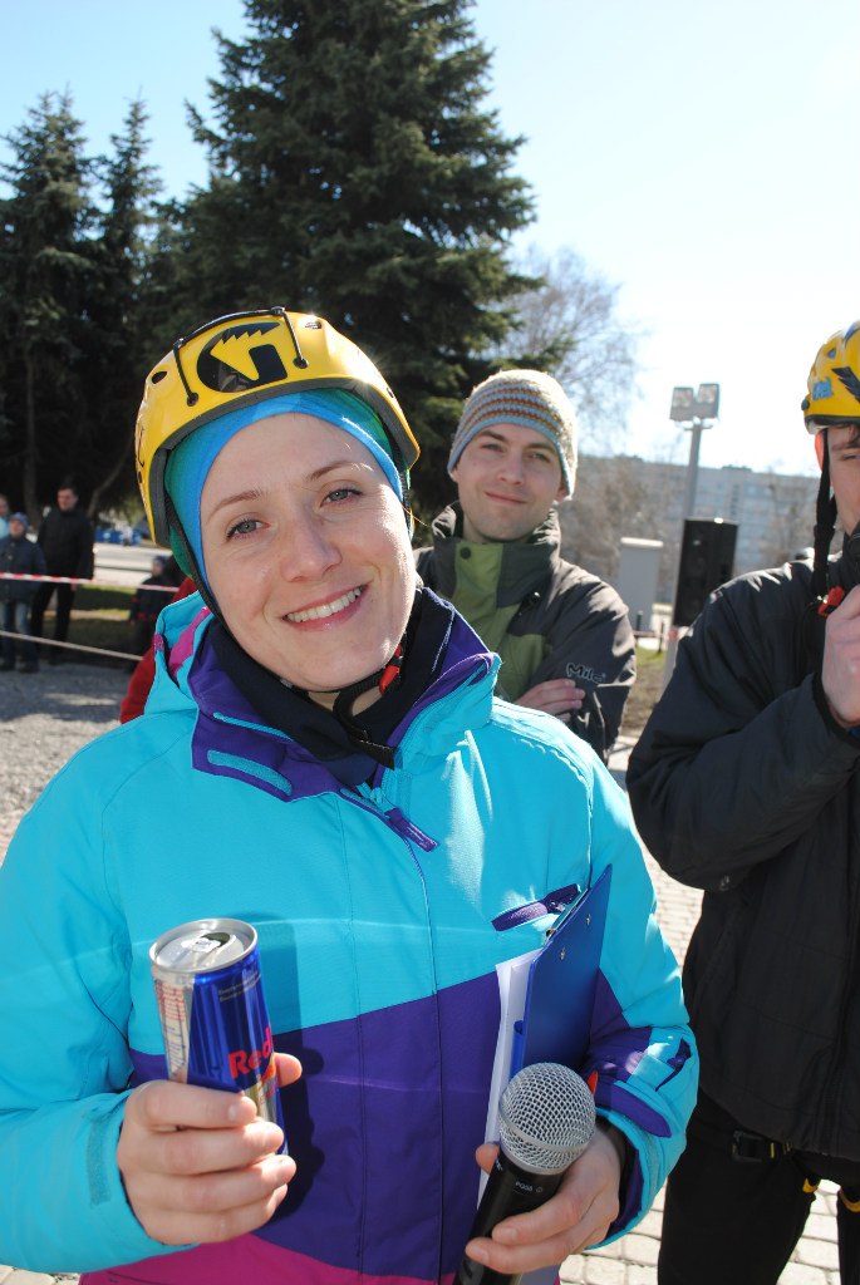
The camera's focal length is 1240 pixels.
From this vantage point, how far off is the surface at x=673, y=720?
It's 46.2 inches away.
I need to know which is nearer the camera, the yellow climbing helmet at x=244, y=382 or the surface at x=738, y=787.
The yellow climbing helmet at x=244, y=382 is nearer the lens.
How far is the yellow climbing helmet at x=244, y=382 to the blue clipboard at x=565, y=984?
The distance is about 19.1 inches.
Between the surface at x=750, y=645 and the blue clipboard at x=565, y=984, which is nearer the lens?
Looks like the blue clipboard at x=565, y=984.
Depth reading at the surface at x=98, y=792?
Approximately 33.6 inches.
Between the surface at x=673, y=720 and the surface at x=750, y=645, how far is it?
Looks like 4.0 inches.
